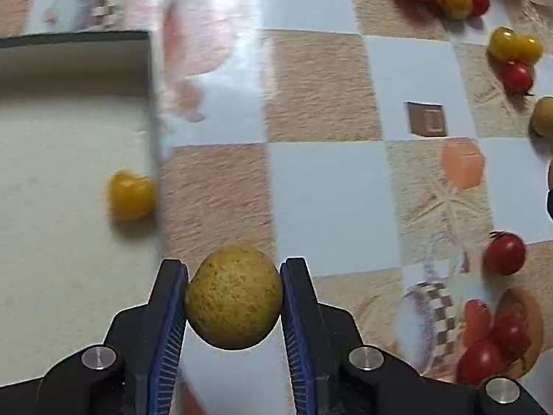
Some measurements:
To reach the cherry tomato at column 479, row 361, which is stationary, would the yellow-green round fruit at column 235, row 288 move closer to the camera or farther from the camera?
farther
For grasp planning: is the width of the yellow-green round fruit at column 235, row 288 less than 5 centimeters? Answer yes or no.
Yes.
Quick one: in the image, is the cherry tomato at column 479, row 361 right of the yellow-green round fruit at column 235, row 288 or left of it?
right
Direction in the image for moving the cherry tomato at column 479, row 361 to the yellow-green round fruit at column 235, row 288? Answer up or down.
up
